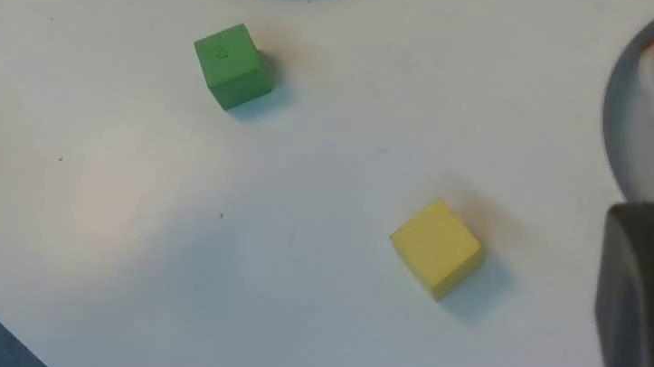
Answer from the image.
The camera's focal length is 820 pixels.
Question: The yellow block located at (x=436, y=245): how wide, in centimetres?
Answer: about 3.7 cm

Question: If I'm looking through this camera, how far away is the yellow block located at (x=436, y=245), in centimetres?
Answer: about 42.8 cm

